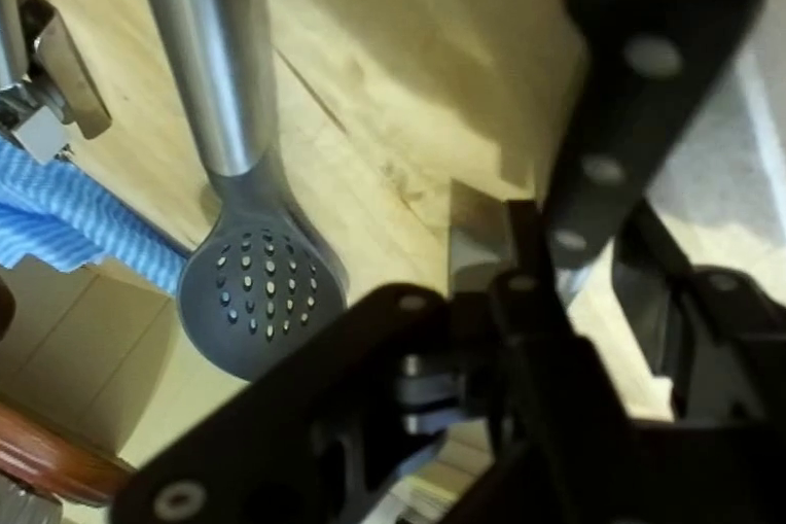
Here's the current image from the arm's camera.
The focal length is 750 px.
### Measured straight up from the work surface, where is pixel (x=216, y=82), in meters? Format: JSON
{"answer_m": 0.026}

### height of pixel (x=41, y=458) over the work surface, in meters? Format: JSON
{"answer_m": 0.138}

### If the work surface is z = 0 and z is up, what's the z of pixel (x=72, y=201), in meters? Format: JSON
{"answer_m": 0.015}

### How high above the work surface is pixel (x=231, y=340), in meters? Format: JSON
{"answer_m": 0.040}

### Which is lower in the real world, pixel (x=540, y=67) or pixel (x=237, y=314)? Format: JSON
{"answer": "pixel (x=540, y=67)"}

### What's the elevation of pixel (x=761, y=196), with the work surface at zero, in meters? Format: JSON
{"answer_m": 0.000}

